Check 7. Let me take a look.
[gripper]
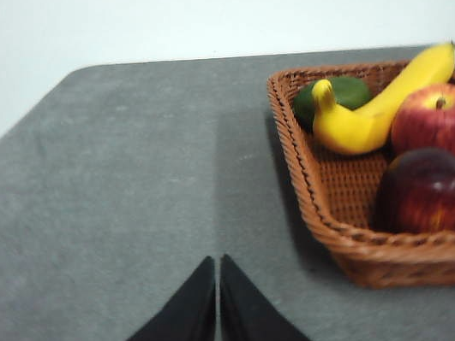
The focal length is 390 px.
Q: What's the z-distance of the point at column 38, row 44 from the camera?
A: Approx. 676 mm
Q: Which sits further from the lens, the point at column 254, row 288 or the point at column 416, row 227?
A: The point at column 416, row 227
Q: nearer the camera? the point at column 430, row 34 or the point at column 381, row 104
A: The point at column 381, row 104
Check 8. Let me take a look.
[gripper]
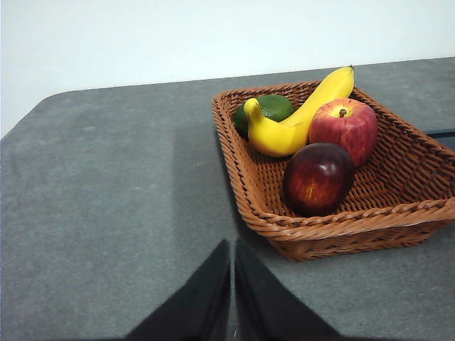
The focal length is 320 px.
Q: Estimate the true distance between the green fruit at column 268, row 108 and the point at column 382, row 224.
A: Approx. 225 mm
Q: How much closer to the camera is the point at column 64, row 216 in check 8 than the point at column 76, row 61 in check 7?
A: 365 mm
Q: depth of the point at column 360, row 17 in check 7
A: Approx. 670 mm
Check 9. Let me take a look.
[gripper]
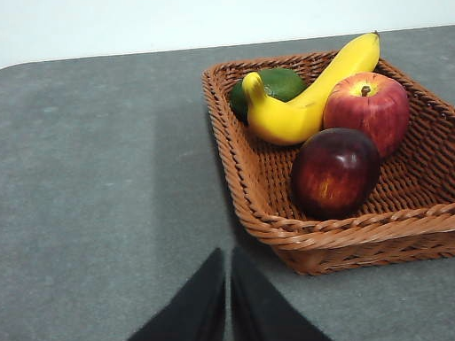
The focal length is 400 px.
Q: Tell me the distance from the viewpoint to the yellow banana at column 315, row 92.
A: Approx. 380 mm
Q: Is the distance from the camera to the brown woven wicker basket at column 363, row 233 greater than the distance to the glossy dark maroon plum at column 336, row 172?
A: Nope
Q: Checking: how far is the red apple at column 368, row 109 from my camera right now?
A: Approx. 316 mm
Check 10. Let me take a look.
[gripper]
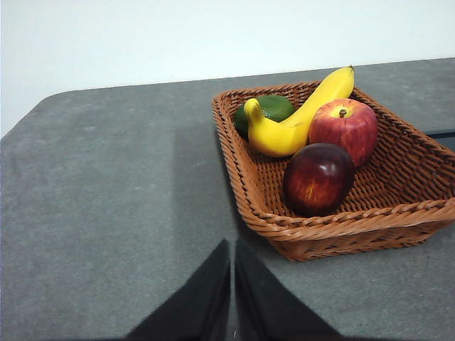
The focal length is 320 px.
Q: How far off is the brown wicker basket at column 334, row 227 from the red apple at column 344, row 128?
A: Approx. 138 mm
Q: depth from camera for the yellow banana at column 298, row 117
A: Approx. 379 mm
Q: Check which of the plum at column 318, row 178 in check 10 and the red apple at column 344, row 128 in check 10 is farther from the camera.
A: The red apple
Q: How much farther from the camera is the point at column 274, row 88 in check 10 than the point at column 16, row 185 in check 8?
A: 66 mm
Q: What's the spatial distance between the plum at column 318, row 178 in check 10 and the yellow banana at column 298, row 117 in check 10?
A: Approx. 132 mm
